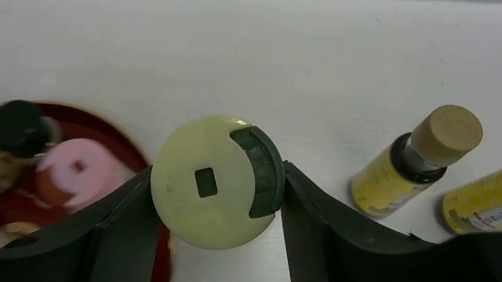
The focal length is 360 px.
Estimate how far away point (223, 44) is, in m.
0.40
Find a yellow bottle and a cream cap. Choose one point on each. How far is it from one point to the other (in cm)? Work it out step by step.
Yellow bottle: at (382, 182), depth ≈ 24.3 cm
Cream cap: at (206, 182), depth ≈ 12.1 cm
Gap across the image ≈ 11.2 cm
Depth gap = 24.3 - 12.1 = 12.2 cm
Distance = sqrt(gap across the image^2 + depth gap^2) = sqrt(11.2^2 + 12.2^2) = 16.6 cm
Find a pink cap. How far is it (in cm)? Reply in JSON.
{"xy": [77, 172], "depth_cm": 22.5}
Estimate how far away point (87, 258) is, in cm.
7.1
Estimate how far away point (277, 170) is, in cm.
12.1
